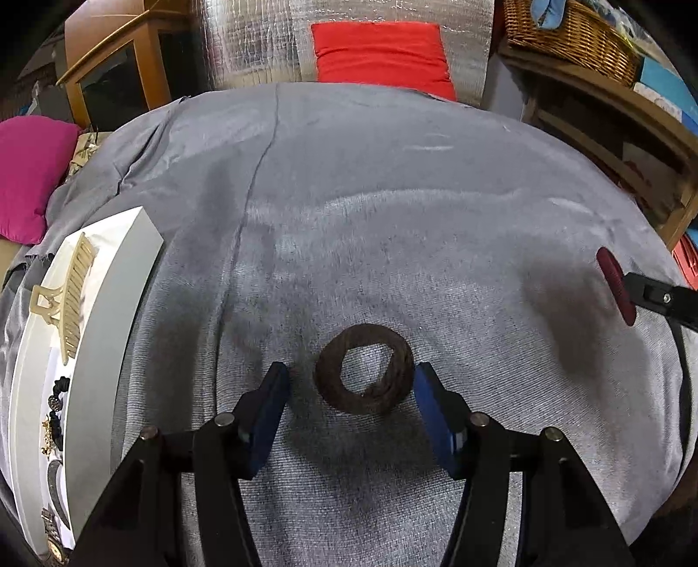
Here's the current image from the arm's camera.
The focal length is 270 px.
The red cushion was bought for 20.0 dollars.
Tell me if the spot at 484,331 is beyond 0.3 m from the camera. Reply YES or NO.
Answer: NO
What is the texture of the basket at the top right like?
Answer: It has a woven wicker texture.
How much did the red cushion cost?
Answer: 20.0 dollars
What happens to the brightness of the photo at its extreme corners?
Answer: It darkens
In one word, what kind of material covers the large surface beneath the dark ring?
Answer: Fabric
